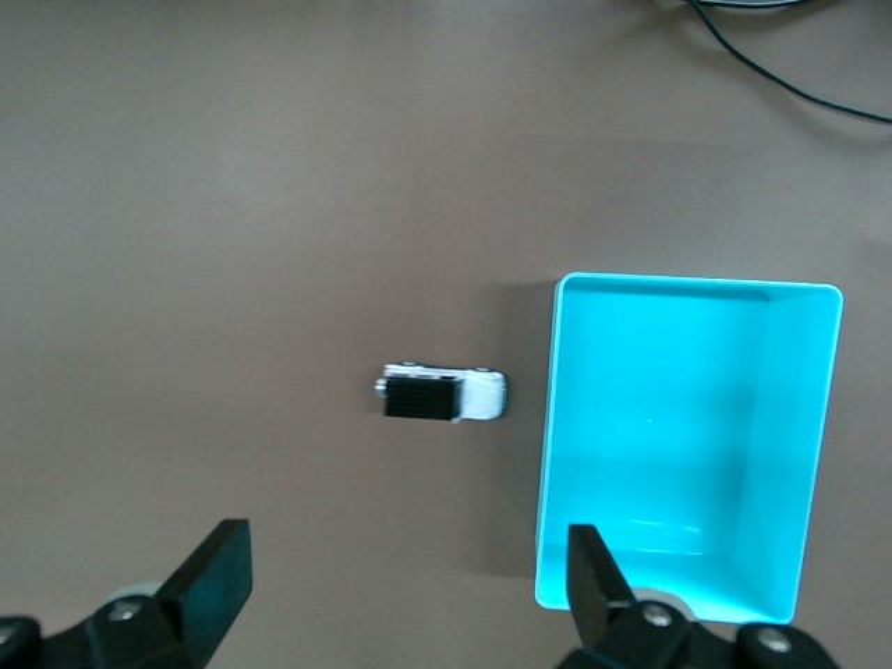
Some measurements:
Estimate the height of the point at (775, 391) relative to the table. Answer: Its height is 2.9 cm.
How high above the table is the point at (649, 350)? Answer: Its height is 0.0 cm.
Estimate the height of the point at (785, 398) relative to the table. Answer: It's 4.6 cm up.
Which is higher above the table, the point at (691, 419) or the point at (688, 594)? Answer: The point at (688, 594) is higher.
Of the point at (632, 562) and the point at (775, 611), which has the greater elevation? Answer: It's the point at (775, 611).
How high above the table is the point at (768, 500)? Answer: Its height is 4.2 cm.
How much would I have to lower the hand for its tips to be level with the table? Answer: The tips are 42.3 cm up.
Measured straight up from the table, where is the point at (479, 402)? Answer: Its height is 3.8 cm.
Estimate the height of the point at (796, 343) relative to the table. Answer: Its height is 4.9 cm.
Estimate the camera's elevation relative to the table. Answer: The camera is at 57.6 cm.
